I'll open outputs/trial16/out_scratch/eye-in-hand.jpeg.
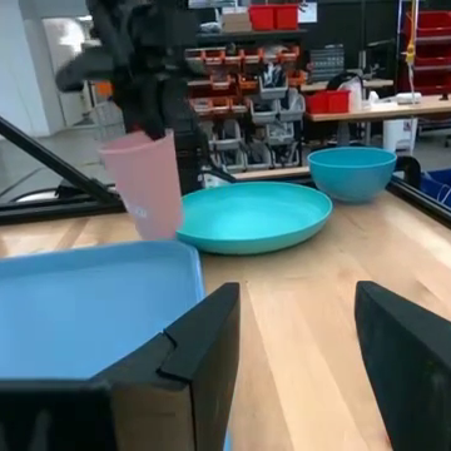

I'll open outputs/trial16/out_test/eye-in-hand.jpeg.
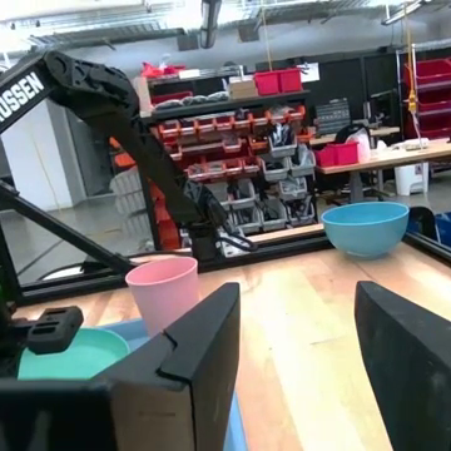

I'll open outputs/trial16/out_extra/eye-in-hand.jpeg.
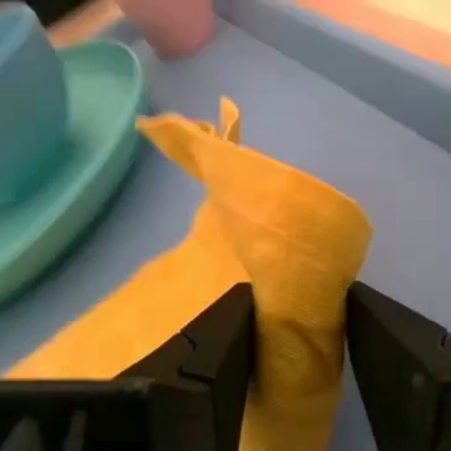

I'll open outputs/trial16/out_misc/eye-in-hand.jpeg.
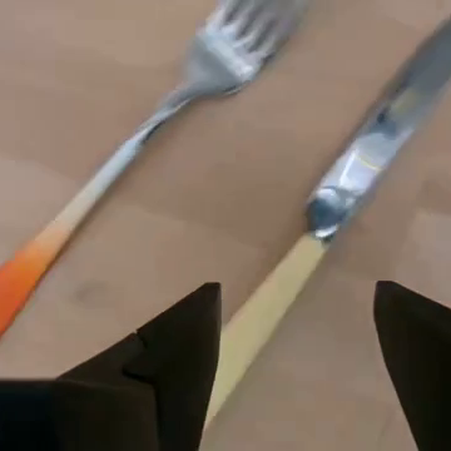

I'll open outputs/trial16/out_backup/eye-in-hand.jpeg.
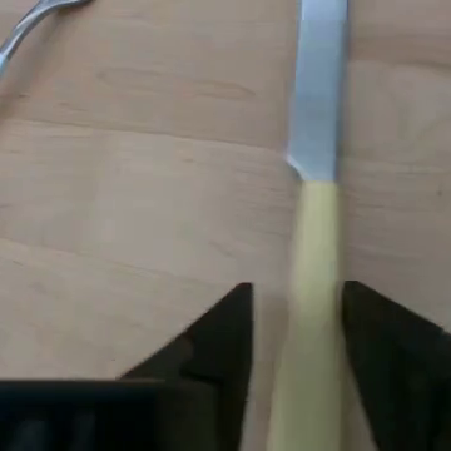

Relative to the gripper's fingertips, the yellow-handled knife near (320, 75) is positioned 0.011 m right, 0.056 m up and 0.050 m forward.
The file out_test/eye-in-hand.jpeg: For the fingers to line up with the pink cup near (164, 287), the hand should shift 0.115 m left.
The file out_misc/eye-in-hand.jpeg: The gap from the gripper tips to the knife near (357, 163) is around 0.067 m.
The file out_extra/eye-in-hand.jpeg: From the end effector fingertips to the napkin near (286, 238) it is 0.024 m.
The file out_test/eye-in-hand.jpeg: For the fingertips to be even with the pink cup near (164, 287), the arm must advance 0.303 m.
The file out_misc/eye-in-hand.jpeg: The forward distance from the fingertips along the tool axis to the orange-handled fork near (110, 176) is 0.054 m.
